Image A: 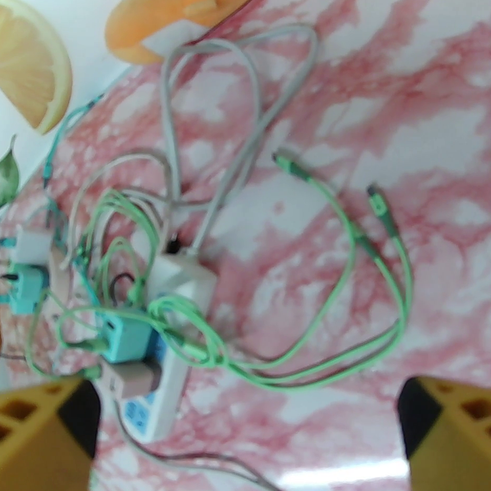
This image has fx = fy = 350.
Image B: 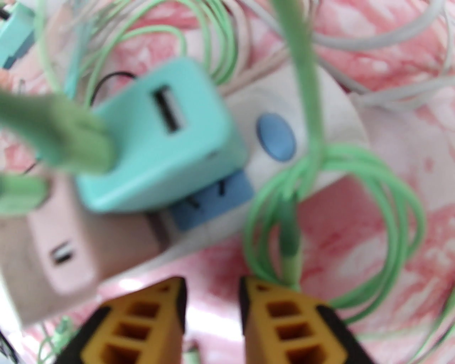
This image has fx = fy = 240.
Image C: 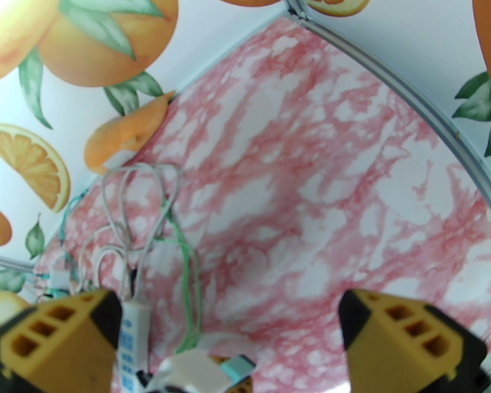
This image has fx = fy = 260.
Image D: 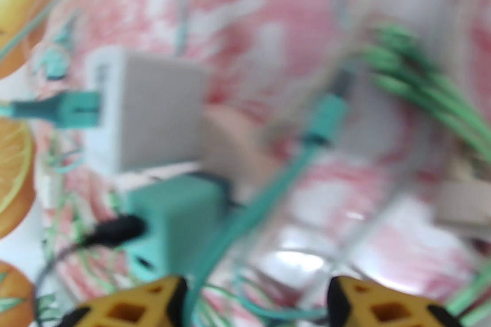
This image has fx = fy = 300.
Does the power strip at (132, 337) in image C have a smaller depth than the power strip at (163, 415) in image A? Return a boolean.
False
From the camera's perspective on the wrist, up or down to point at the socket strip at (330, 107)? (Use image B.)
Up
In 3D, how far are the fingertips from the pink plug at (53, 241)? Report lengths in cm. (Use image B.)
Approximately 6.7 cm
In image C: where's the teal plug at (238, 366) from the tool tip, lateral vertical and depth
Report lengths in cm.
Right: 0.6 cm / down: 16.6 cm / forward: 4.1 cm
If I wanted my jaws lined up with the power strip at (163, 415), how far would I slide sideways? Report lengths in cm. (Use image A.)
Left: 8.0 cm
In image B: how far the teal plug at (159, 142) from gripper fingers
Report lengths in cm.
Approximately 7.0 cm
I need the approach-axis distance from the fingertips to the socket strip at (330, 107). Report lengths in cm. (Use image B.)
Approximately 2.7 cm
